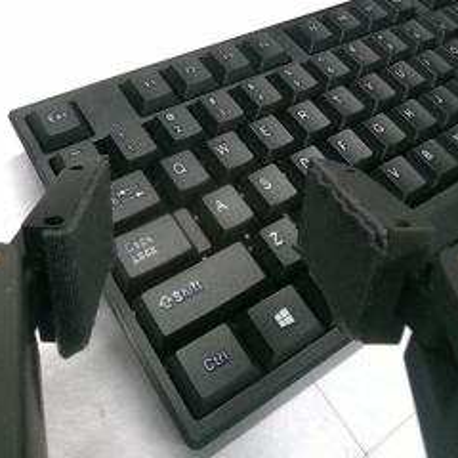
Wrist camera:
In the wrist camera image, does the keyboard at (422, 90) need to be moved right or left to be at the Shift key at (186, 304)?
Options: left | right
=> left
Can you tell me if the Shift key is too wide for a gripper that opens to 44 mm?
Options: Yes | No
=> No
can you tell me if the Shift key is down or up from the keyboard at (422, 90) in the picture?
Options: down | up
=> down
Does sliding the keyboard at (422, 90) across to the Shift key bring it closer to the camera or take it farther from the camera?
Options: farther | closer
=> closer
